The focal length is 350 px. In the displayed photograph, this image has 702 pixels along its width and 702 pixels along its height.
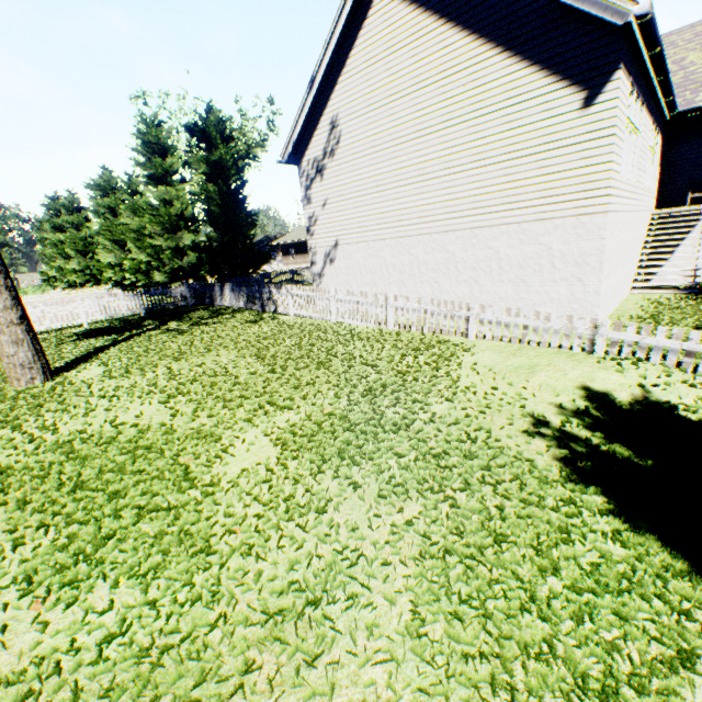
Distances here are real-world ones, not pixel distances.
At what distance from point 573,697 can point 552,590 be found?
633 millimetres

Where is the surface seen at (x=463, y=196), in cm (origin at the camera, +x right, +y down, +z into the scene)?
(312, -428, 974)

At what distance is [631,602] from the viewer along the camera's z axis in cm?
255

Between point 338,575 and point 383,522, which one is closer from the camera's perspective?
point 338,575

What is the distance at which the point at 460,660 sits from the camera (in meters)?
2.31

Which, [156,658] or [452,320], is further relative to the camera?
[452,320]

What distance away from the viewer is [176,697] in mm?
2221

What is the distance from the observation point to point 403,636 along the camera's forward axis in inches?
94.0

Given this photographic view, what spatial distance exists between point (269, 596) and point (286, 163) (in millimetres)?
14387

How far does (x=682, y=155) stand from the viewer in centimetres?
1521

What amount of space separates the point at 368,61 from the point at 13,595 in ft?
44.7

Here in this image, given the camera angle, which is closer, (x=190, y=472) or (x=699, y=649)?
(x=699, y=649)

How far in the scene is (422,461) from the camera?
409 centimetres

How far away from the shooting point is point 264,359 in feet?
28.5

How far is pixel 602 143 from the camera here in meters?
7.47

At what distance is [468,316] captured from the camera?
8.59 m

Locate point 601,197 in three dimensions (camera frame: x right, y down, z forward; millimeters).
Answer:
(5517, -3368, 7727)

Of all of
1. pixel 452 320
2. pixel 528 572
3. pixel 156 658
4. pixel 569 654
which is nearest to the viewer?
pixel 569 654

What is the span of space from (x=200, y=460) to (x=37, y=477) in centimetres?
203

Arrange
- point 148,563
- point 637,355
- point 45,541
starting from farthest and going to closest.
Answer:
point 637,355 → point 45,541 → point 148,563

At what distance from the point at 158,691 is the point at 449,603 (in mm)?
2017

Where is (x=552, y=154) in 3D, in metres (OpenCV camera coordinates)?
(4.65, -4.55, 8.12)

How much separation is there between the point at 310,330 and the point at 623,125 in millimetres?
9244
